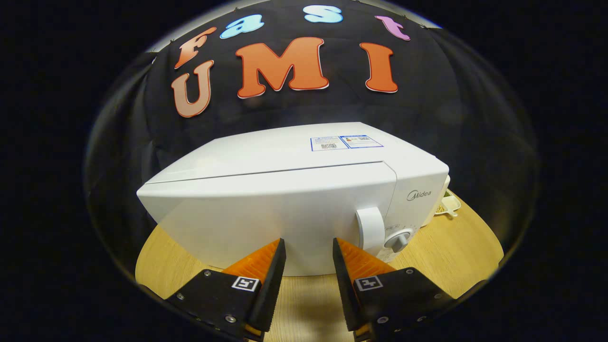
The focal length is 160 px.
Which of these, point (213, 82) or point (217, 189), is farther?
point (213, 82)

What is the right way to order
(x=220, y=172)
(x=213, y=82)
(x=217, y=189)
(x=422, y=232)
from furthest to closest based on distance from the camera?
(x=213, y=82)
(x=422, y=232)
(x=220, y=172)
(x=217, y=189)

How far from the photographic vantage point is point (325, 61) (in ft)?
1.363

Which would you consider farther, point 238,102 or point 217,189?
point 238,102

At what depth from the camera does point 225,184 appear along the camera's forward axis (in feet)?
0.403

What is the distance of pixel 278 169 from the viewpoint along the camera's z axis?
0.136m

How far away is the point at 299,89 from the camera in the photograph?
48.6 centimetres

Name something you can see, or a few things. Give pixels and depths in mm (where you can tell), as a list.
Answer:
- wooden counter (455, 251)
- small tray (449, 203)
- shut microwave (285, 200): 117 mm

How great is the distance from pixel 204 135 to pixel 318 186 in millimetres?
703

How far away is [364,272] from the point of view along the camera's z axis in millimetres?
80

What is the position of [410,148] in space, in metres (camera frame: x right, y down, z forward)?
(0.125, -0.040, 0.161)

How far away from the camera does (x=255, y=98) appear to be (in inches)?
19.63

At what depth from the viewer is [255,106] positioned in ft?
1.693

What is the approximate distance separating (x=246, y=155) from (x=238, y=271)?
0.495 ft

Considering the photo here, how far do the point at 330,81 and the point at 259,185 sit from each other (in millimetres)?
554

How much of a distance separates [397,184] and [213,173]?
6.91 inches

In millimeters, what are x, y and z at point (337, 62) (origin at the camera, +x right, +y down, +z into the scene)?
(105, -489, 419)

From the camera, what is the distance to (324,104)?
1.705 feet
